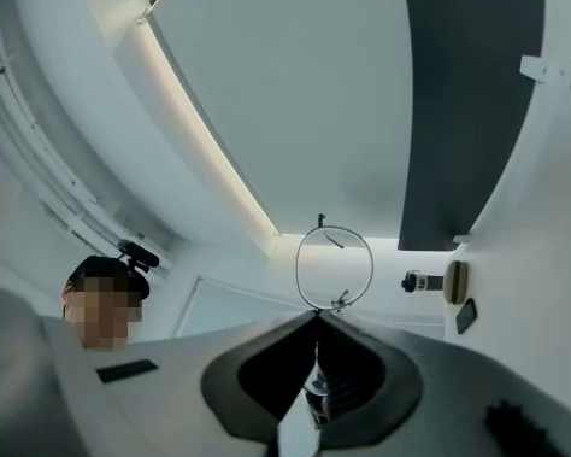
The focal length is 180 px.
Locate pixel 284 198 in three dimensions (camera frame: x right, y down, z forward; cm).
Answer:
(-0.5, -14.7, 88.5)

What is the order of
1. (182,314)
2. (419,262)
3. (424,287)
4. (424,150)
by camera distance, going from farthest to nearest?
1. (182,314)
2. (419,262)
3. (424,287)
4. (424,150)

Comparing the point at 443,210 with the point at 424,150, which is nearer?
the point at 424,150

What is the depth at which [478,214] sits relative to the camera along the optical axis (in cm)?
35.5

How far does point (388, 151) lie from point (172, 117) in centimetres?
79.1

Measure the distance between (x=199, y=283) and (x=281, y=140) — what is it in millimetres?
1236

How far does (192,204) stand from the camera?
96.4cm

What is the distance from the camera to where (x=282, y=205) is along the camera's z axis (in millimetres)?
937

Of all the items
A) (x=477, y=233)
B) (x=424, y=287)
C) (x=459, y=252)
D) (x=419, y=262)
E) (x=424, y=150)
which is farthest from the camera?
(x=419, y=262)

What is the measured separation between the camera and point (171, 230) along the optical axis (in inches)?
62.44

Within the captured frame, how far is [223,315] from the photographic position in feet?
3.76

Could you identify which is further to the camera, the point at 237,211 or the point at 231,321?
the point at 231,321

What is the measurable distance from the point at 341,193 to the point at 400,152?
0.972 ft

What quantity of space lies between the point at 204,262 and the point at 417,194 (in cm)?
146.5

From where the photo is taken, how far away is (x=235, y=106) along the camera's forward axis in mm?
564

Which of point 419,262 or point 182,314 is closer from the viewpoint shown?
point 419,262

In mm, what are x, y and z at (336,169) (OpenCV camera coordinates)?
(187, -221, 635)

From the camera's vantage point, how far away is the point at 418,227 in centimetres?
49.6

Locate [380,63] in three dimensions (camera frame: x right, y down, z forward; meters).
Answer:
(0.217, -0.413, 0.310)

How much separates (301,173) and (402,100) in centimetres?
44.7

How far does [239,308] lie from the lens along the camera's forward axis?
3.687ft

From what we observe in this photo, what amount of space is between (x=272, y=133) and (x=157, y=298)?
5.564 ft

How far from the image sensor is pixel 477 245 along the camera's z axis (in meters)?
0.38
